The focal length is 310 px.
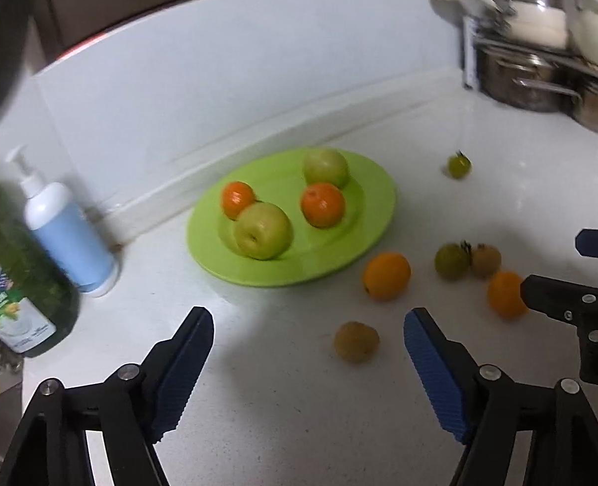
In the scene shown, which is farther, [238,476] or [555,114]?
[555,114]

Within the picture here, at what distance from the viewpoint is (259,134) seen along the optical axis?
388 millimetres

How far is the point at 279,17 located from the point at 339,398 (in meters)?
0.41

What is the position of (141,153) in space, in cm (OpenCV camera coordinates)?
(-19.1, -10.5, 32.3)

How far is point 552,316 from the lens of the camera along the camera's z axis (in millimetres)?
104

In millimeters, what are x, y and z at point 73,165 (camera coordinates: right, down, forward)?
(-268, -87, 280)

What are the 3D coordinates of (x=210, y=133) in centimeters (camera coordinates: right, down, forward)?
(-11.3, -13.7, 35.7)

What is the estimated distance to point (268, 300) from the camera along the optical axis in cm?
24.7

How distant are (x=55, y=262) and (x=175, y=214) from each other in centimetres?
17.0

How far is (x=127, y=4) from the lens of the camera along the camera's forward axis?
0.831ft

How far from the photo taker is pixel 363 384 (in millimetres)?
180

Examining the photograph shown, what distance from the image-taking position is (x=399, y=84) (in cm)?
45.3

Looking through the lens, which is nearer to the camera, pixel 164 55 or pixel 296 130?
pixel 164 55

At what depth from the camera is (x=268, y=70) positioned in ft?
1.14

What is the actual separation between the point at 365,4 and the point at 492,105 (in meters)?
0.31

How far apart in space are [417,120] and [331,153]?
0.23 meters

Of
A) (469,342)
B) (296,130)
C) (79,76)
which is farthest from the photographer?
(296,130)

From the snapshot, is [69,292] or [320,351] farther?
[69,292]

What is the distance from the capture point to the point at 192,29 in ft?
0.89

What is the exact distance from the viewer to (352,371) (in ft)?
0.62

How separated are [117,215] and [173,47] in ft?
0.70

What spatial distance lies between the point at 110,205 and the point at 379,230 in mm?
319

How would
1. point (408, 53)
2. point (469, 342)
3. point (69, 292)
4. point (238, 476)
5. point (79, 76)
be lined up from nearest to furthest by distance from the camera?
point (238, 476) → point (469, 342) → point (79, 76) → point (69, 292) → point (408, 53)
